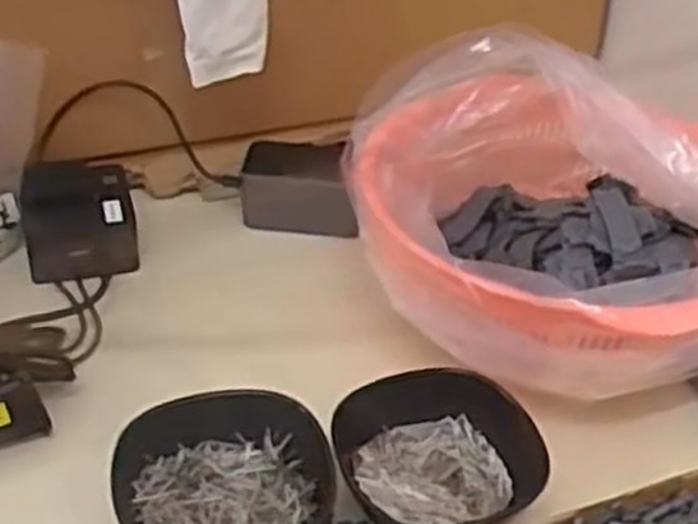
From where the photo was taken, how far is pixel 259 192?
71.8cm

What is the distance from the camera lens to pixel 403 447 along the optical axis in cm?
55.0

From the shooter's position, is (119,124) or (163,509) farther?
(119,124)

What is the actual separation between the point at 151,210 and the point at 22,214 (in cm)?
10.9

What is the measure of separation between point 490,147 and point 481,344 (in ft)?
0.623

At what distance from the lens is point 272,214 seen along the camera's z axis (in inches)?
28.63

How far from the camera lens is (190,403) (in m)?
0.539

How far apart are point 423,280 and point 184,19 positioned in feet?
0.847

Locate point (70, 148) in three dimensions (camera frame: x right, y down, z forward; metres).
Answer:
(-0.208, -0.085, 0.759)

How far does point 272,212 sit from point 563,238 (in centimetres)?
22.0

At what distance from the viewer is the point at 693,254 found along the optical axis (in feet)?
1.955

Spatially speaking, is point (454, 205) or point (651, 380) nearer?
point (651, 380)

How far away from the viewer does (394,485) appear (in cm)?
52.6

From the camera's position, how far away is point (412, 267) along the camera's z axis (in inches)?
21.83

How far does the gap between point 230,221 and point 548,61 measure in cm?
25.9

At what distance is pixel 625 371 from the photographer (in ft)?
1.752

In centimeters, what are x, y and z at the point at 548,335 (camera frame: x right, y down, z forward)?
(10.6, 3.9, 52.3)

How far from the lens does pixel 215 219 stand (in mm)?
749

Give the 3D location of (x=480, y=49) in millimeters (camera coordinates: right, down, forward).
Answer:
(91, -147, 679)

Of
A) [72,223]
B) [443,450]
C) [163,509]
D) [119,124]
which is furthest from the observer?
[119,124]

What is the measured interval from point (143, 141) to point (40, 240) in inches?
5.01

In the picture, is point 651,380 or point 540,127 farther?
point 540,127

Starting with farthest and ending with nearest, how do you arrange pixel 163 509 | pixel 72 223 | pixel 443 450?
pixel 72 223
pixel 443 450
pixel 163 509
